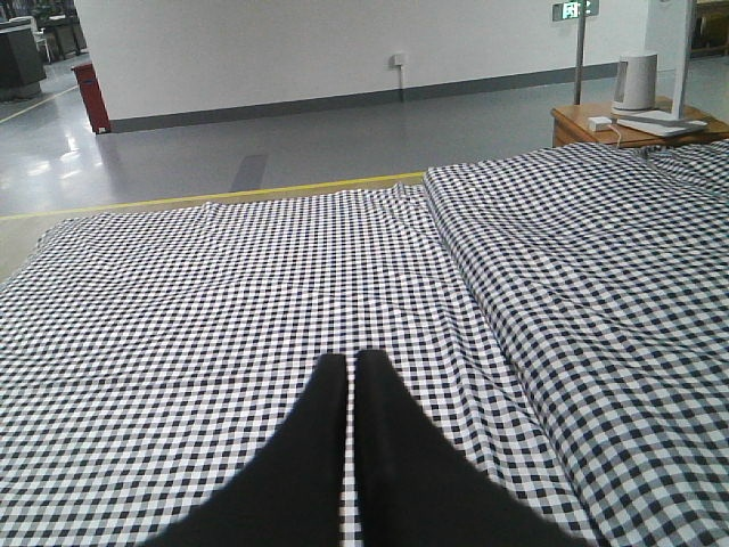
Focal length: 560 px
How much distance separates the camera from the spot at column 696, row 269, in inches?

32 in

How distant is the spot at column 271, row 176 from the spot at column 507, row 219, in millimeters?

2347 mm

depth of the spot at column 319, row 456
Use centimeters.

8 cm

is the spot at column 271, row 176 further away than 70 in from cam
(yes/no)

Yes

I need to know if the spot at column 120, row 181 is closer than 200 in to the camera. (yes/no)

Yes

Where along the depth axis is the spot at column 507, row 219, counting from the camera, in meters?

1.11 m

